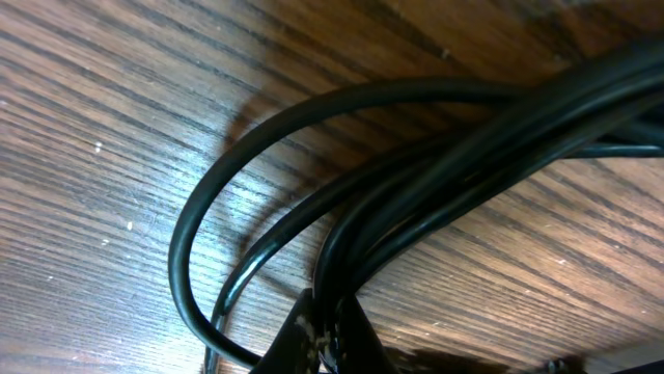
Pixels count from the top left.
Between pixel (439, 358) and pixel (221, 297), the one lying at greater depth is pixel (439, 358).
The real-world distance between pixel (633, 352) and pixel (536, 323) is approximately 4.3 cm.
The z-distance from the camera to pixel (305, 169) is 7.3 cm.
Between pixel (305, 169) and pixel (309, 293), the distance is 3.6 cm.
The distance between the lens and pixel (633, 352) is 11.6 cm.
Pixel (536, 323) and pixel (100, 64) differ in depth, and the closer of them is pixel (100, 64).
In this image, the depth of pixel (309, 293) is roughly 8.9 cm.
